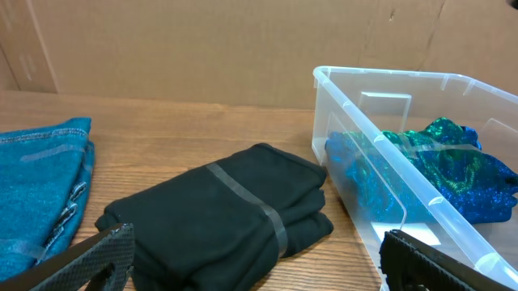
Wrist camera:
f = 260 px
If the camera were level and pointing due north, would the blue fabric near [45, 153] be toward the east or west?
west
Is the blue fabric near [45, 153] closer to the image's right edge than to its left edge?
no
